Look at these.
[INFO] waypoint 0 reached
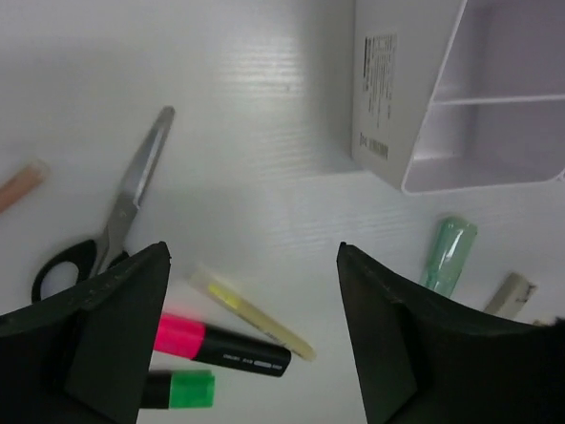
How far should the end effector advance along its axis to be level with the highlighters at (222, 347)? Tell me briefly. Roughly 11 millimetres.
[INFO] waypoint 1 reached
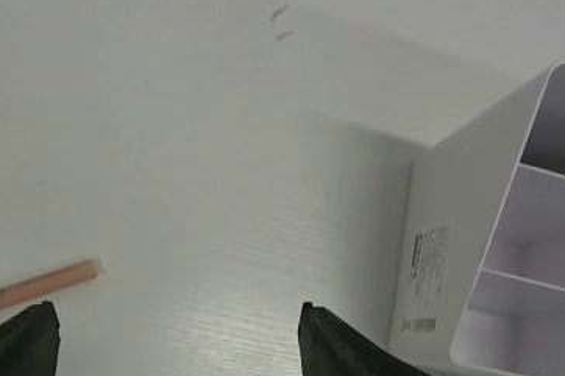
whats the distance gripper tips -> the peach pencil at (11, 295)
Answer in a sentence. That's about 219 millimetres.
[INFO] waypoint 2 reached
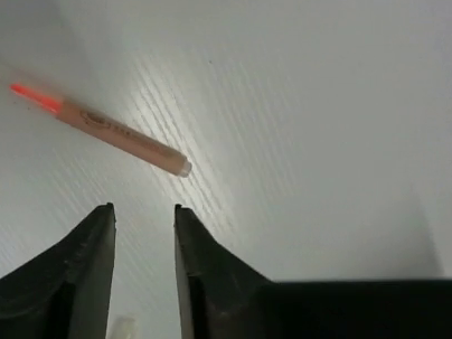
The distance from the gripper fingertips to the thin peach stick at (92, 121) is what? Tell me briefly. Approximately 97 millimetres.
